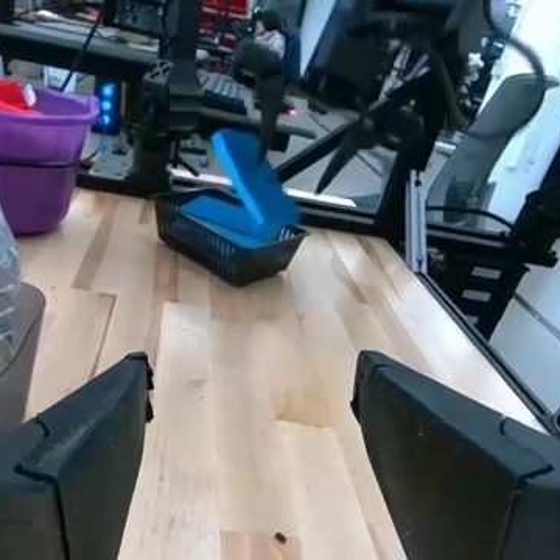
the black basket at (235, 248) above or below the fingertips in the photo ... above
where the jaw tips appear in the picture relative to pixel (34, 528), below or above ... above
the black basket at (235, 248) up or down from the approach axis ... down
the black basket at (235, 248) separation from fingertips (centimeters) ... 40
